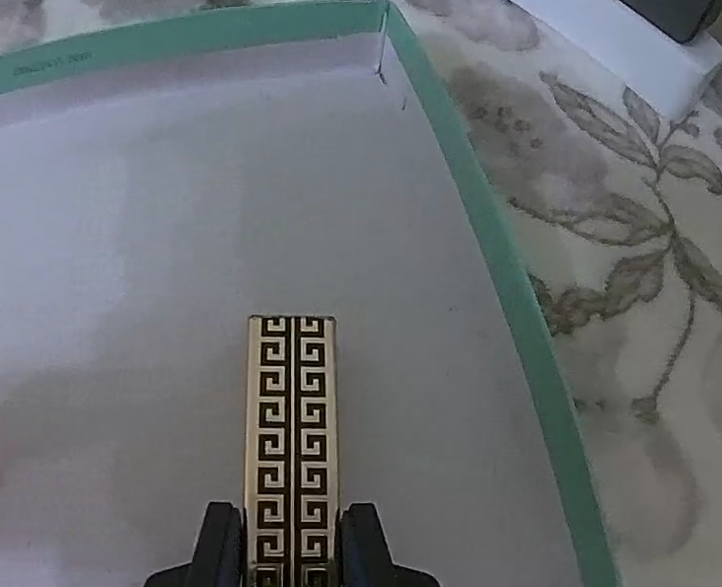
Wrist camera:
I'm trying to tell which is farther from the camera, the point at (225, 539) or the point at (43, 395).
The point at (43, 395)
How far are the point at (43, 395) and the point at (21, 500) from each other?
About 2.8 cm
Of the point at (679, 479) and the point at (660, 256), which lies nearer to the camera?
The point at (679, 479)
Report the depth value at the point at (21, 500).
About 12.5 cm
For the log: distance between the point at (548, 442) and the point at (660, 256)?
About 9.6 cm
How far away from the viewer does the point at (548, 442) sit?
About 13.2 cm
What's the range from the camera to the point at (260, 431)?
About 12.5 cm
